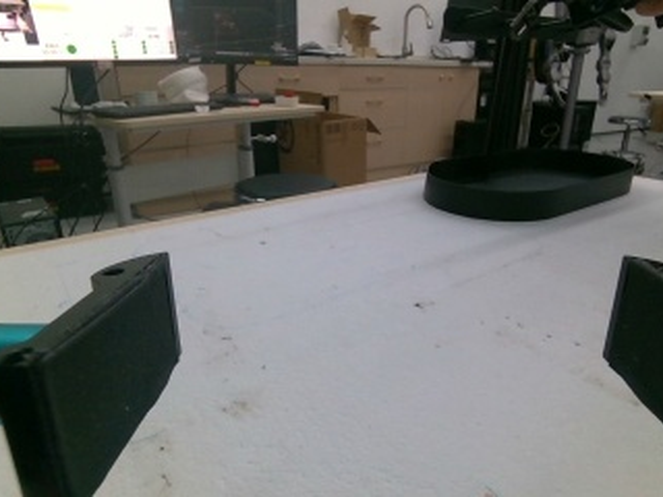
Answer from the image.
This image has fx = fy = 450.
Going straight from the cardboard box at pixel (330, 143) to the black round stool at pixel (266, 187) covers one hundred eight centimetres.
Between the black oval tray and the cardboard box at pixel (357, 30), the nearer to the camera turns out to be the black oval tray.
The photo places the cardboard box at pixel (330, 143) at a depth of two hundred thirty-four centimetres.
